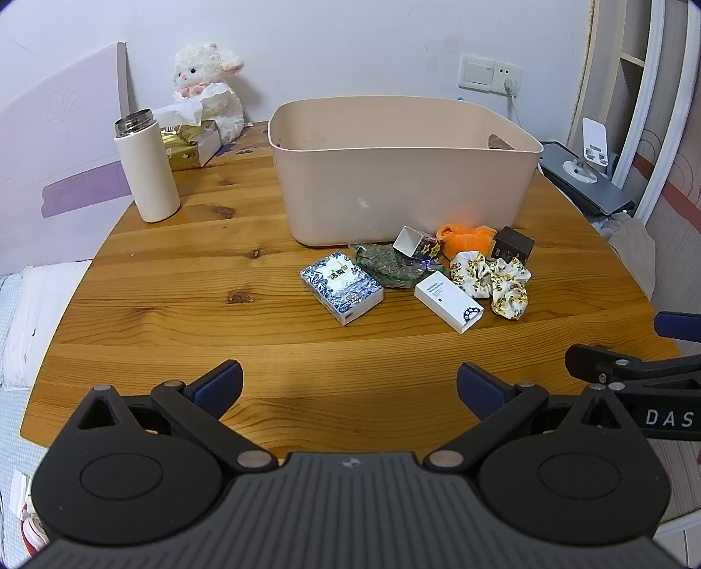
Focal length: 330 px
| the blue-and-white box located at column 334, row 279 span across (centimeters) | 7 |
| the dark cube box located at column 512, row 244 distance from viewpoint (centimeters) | 32 |
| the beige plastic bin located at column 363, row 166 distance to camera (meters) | 0.27 |
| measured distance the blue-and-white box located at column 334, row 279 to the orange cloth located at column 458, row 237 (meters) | 0.14 |
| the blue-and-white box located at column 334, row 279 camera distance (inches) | 11 |
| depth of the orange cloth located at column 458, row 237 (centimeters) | 32 |
